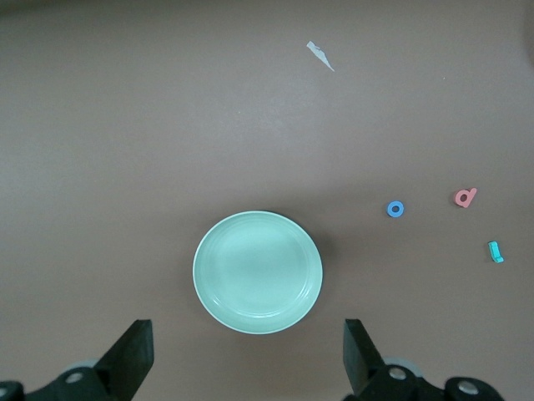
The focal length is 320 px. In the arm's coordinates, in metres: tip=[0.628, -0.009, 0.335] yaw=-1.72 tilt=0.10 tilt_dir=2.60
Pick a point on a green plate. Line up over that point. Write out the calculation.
Green plate: pixel (259, 267)
Spot straight below the gripper: (271, 204)
Error right in the image ≈ -0.021 m
Error up in the image ≈ -0.100 m
Image right, in the arm's axes = (cos(yaw), sin(yaw)) = (cos(-1.72), sin(-1.72)) = (-0.149, -0.989)
Image up, in the arm's axes = (-sin(yaw), cos(yaw)) = (0.989, -0.149)
Move = error right × image right + error up × image up = -0.021 × (-0.149, -0.989) + (-0.100) × (0.989, -0.149) = (-0.096, 0.036) m
Target = tip + move = (0.628, -0.009) + (-0.096, 0.036) = (0.532, 0.027) m
Length of the move = √((-0.096)² + 0.036²) = 0.103 m
Lined up before the move (within 0.02 m)? 0.103 ≥ 0.02, so no
